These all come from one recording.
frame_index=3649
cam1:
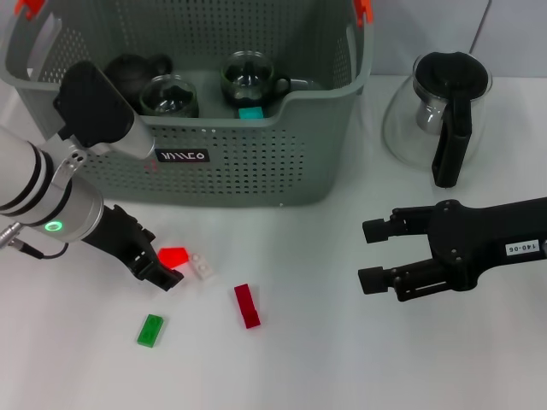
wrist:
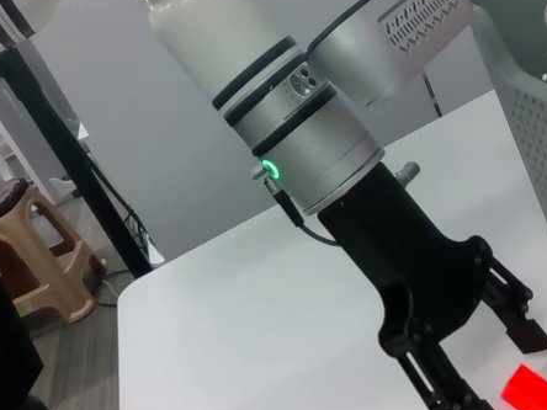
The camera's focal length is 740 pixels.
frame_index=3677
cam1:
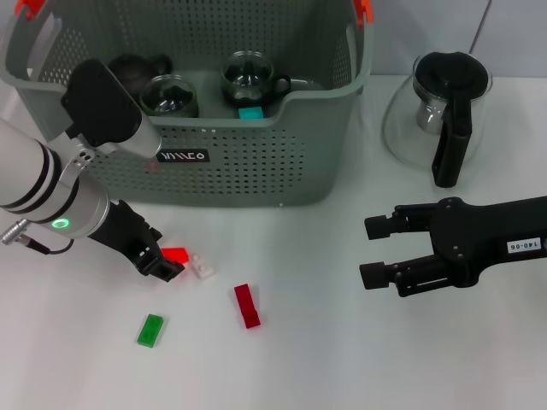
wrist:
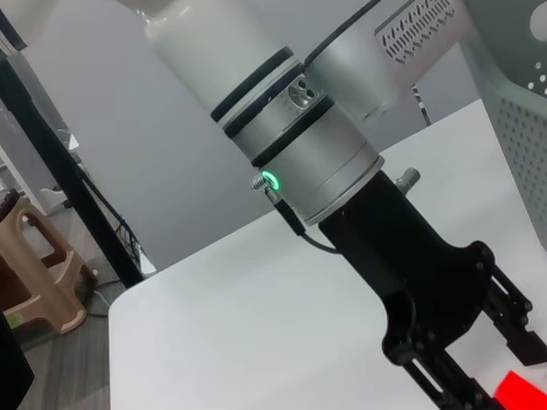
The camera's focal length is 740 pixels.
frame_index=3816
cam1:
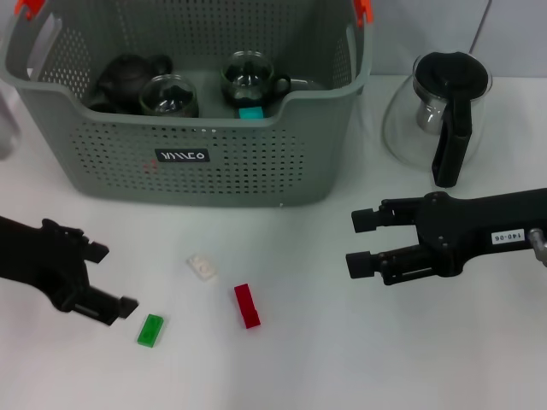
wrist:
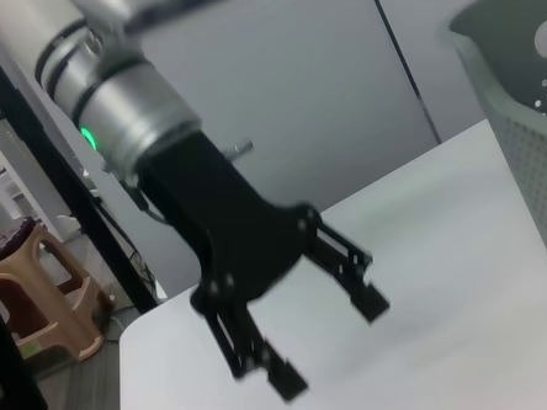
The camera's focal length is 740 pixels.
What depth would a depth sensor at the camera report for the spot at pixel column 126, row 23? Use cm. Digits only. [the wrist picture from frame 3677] 81.7
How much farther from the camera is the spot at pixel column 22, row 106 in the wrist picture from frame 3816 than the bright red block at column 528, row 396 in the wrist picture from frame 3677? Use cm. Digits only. 78.5
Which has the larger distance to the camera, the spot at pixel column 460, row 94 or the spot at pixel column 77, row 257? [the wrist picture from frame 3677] spot at pixel column 77, row 257
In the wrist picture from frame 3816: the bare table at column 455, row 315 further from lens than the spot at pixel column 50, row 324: no
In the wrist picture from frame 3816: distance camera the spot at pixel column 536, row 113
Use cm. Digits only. 39.0
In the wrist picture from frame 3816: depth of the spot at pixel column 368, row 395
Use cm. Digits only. 51.7
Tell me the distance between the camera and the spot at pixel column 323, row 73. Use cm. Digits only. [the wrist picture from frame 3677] 38.2
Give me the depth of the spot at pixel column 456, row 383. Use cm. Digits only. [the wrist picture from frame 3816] 48.6
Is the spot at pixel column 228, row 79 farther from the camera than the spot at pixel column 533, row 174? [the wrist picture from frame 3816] yes
